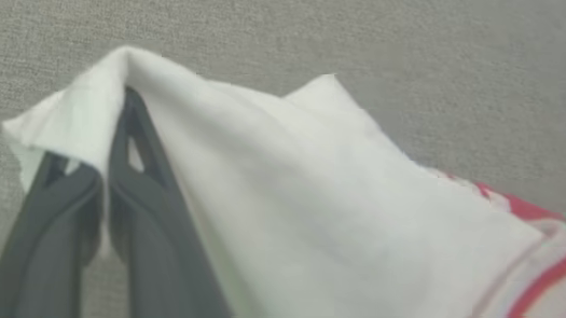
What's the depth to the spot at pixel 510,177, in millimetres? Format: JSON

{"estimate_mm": 267}

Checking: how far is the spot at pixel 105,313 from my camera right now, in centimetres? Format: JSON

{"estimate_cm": 15.3}

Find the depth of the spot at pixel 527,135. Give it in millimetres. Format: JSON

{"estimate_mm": 291}

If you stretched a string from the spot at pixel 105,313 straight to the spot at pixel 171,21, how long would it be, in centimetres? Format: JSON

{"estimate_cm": 12.9}

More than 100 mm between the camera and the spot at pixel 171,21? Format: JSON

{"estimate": true}

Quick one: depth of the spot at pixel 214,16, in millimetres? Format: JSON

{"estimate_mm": 240}

